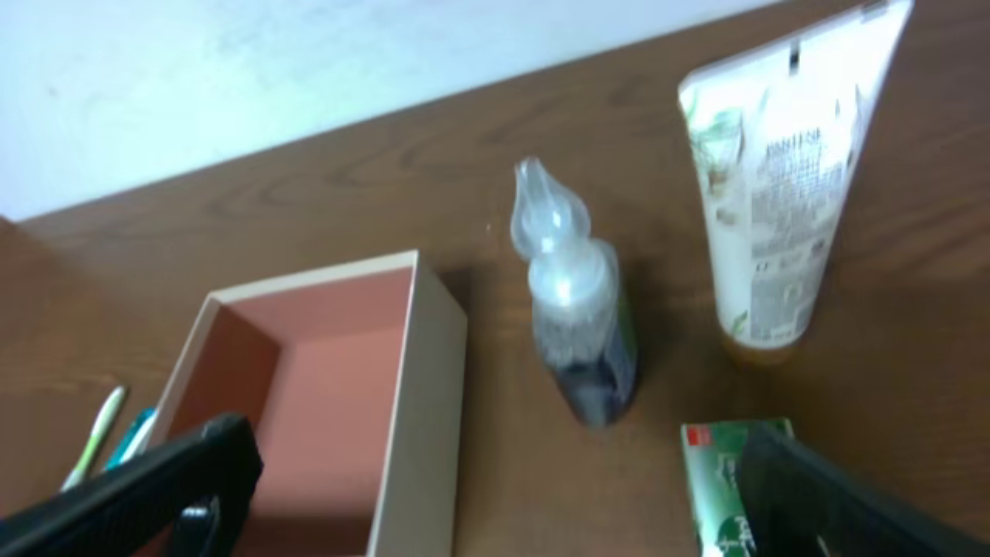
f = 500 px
If I widen the canvas only on the side opposite where the small green packet seen at (713, 441) lies relative to the gripper, do I extend the right or left edge?
Left

Is it true that the small green packet seen at (713, 441) is anywhere but the right half of the image?
No

